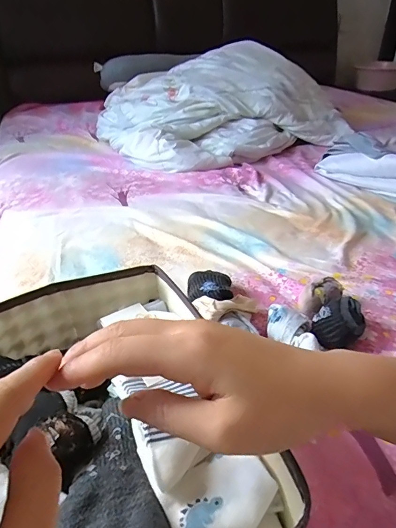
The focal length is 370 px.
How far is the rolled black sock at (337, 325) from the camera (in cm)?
50.2
